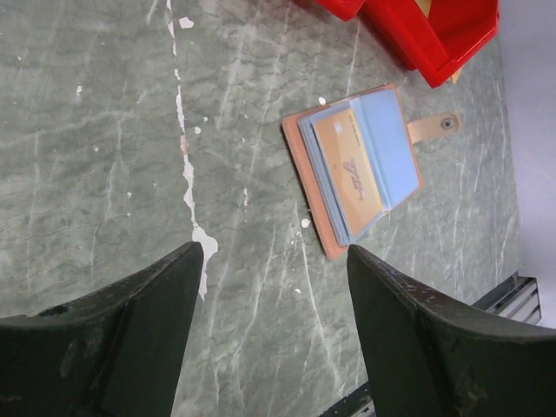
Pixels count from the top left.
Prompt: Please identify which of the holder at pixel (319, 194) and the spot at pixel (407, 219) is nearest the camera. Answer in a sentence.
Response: The closer one is the holder at pixel (319, 194).

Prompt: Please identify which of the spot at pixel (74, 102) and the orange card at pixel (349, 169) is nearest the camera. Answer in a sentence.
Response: The closer one is the spot at pixel (74, 102).

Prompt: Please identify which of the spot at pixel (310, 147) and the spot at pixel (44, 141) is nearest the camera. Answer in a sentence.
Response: The closer one is the spot at pixel (44, 141).

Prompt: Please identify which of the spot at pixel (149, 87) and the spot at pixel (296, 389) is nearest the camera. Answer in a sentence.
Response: The closer one is the spot at pixel (149, 87).

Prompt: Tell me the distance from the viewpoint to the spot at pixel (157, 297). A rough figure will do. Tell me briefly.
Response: Approximately 9 centimetres.

